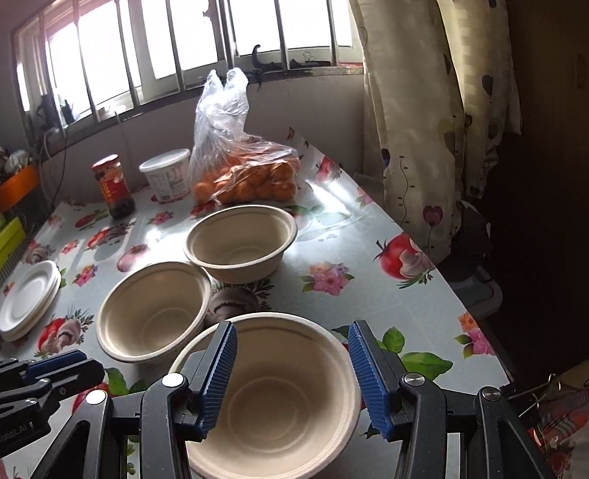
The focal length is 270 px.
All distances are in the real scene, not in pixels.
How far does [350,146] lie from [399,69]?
34.2 cm

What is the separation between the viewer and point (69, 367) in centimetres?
11.4

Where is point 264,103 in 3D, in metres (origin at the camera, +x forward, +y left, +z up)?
(0.661, 0.077, 0.366)

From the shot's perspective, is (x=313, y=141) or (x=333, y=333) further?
(x=313, y=141)

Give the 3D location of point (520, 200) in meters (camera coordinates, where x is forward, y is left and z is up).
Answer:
(0.629, -0.713, 0.138)

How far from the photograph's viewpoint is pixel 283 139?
71.4cm

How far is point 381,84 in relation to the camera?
1.502ft

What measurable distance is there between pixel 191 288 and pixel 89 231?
44.9 centimetres

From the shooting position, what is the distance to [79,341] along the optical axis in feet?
0.812

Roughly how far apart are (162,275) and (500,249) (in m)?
0.959

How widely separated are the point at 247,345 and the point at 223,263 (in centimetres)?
15.0

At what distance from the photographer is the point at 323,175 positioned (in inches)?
19.69

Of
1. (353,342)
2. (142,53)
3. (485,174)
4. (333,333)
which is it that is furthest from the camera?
(485,174)

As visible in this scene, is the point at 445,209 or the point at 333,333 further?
the point at 445,209

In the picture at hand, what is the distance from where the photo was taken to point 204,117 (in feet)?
1.423

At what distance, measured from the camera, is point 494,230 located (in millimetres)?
748

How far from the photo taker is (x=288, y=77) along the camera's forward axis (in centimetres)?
63.9

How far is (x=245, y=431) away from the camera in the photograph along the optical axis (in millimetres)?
165

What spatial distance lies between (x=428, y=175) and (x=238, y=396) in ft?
1.606

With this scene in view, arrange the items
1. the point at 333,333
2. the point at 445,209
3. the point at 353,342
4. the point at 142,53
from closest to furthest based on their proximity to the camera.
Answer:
the point at 353,342
the point at 333,333
the point at 445,209
the point at 142,53

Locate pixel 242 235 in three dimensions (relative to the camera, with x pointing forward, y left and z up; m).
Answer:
(0.356, 0.068, 0.006)

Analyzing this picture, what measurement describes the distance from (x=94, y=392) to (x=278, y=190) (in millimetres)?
421

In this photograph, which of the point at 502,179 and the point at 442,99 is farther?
the point at 502,179
